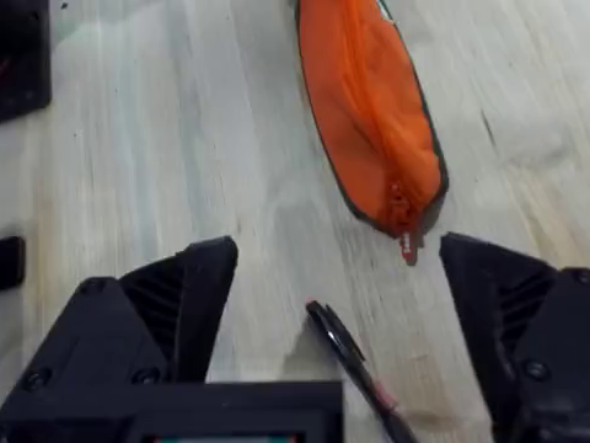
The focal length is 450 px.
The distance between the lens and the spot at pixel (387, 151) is 26.9cm.
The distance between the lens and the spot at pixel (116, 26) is 47.0cm.
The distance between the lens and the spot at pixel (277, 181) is 37.1cm.
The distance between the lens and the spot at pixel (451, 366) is 29.4cm.
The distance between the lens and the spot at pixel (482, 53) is 35.1cm.
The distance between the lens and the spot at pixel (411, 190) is 27.6cm.
